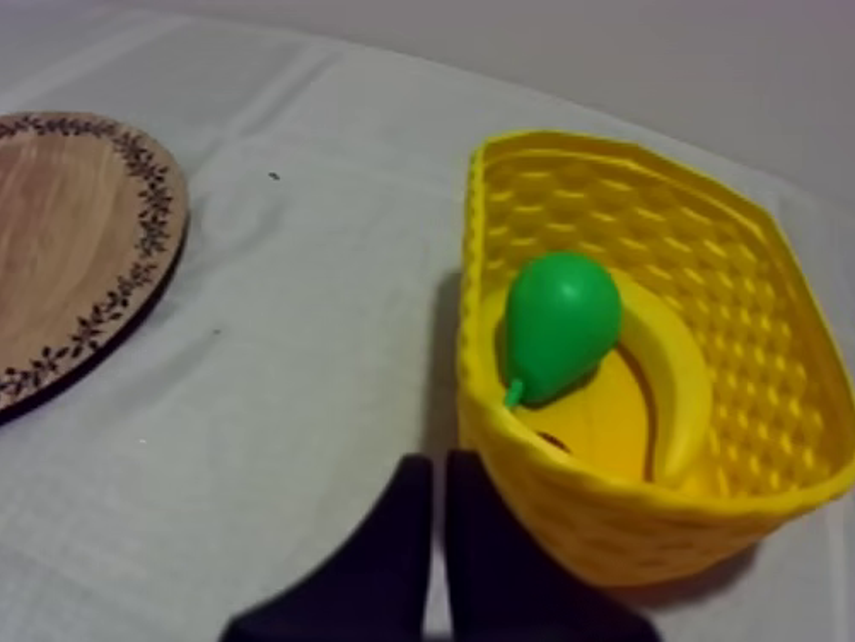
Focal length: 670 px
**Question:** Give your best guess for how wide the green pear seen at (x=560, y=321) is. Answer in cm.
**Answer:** 6.1 centimeters

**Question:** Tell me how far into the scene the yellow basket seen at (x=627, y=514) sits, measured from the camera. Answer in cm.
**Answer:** 20.0 centimeters

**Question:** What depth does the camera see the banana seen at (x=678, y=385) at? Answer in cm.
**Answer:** 33.9 centimeters

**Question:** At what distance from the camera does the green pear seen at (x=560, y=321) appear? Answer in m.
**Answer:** 0.321 meters

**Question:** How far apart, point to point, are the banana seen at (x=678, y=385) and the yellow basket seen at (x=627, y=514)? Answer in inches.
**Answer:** 6.1 inches

